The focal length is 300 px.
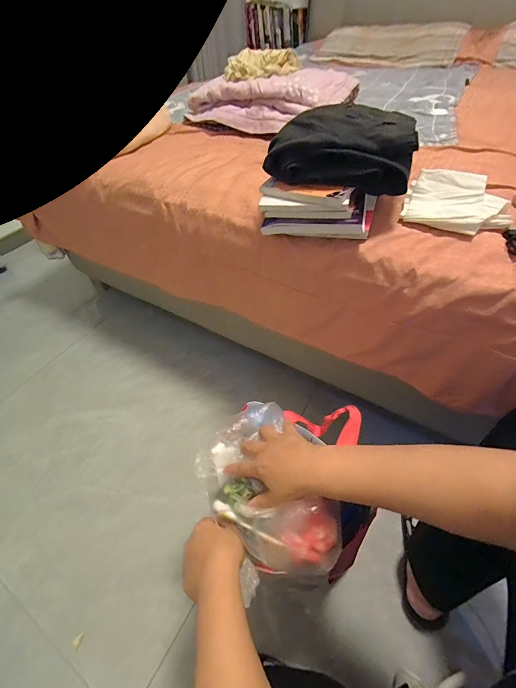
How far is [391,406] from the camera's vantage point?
2.418 feet

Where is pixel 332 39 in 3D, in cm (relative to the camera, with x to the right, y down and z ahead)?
(48.8, -198.9, 198.3)

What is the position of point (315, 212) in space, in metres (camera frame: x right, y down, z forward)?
(0.093, -0.213, 0.492)

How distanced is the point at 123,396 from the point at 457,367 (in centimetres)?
86.5

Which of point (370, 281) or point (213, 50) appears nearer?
point (370, 281)

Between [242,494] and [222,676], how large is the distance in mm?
183

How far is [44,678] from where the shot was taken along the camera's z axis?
55.5cm

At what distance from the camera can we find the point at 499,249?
0.451 metres

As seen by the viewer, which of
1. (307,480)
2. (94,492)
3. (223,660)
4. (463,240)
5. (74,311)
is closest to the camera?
(223,660)

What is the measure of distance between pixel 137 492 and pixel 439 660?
67.7 centimetres

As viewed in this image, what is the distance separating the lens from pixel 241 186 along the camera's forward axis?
637 mm

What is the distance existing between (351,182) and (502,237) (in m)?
0.247

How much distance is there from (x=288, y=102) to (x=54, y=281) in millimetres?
1314

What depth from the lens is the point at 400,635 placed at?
562 mm

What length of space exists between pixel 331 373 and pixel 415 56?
2.014 metres

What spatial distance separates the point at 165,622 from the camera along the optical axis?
1.917 feet

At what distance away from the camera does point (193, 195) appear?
646 mm

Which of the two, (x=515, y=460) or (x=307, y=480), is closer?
(x=515, y=460)

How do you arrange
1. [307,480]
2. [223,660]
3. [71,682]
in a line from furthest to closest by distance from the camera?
[71,682] > [307,480] > [223,660]

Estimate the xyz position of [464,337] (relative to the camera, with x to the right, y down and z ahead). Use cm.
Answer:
(32.4, -1.0, 47.7)

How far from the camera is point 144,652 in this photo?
0.559m

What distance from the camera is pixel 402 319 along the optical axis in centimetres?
51.6
